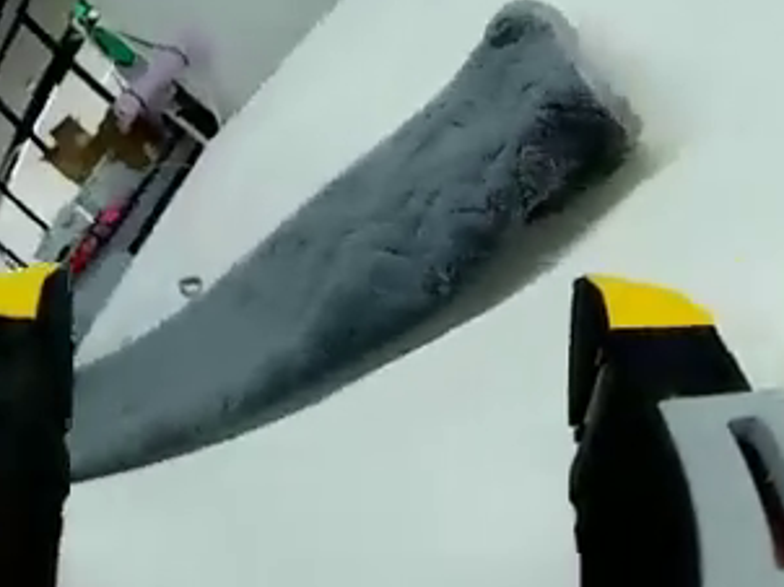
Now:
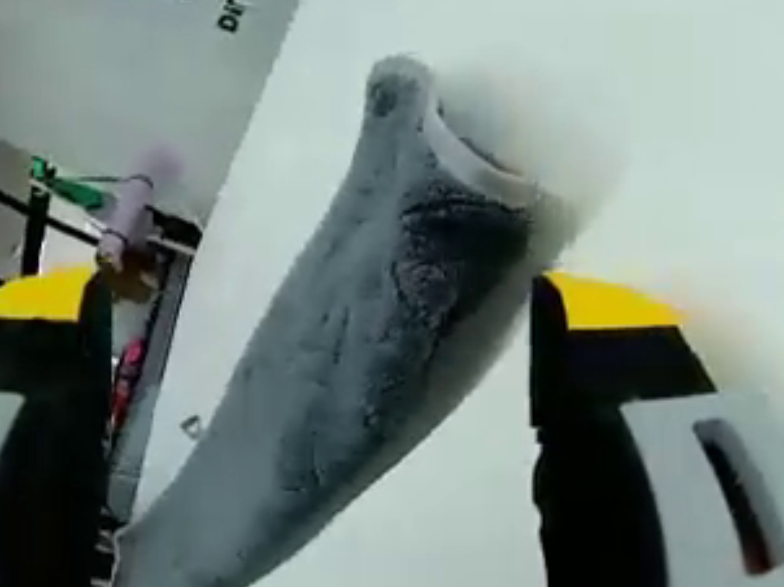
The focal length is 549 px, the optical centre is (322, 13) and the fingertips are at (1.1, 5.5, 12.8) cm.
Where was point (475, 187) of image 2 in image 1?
[603, 103]
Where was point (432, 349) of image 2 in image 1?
[518, 232]
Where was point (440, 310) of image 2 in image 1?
[538, 197]
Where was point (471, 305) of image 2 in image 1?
[557, 205]
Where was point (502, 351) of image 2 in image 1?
[567, 255]
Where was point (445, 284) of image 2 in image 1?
[552, 175]
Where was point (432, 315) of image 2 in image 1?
[532, 199]
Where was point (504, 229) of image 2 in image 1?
[606, 150]
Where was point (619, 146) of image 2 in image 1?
[706, 110]
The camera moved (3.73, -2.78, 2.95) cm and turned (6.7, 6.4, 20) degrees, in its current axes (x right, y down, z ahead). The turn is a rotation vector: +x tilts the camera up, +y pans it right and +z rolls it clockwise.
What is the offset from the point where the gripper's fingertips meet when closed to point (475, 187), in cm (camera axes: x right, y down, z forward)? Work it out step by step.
Same point in image 1: (603, 103)
Lens distortion: too large to triangulate
Estimated depth ~ 15.4 cm
Right of the camera ~ 4.5 cm
Down from the camera ~ 5.2 cm
From the fingertips = (right, down, depth) - fingertips = (4.5, 5.2, 15.4) - (1.1, 5.5, 12.8) = (3.4, -0.3, 2.6) cm
If I closed now, would that point be between the fingertips? no
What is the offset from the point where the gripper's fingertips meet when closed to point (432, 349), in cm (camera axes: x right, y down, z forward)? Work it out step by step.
Same point in image 1: (518, 232)
Lens distortion: too large to triangulate
Estimated depth ~ 15.1 cm
Right of the camera ~ 3.5 cm
Down from the camera ~ 10.8 cm
From the fingertips = (right, down, depth) - fingertips = (3.5, 10.8, 15.1) - (1.1, 5.5, 12.8) = (2.4, 5.3, 2.3) cm
If I closed now, would that point be between the fingertips? no
